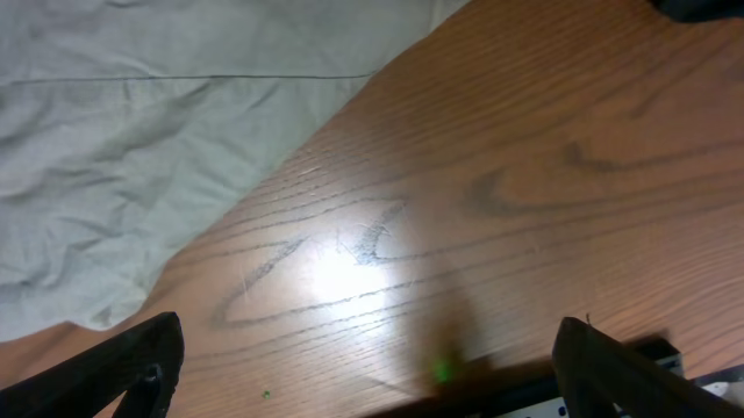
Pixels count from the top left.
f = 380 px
**Tell me the gap between the fingertips and the cloth @ (166, 93). I need it in cm. Roughly is fine. Say it as you would aloud.**
eighteen centimetres

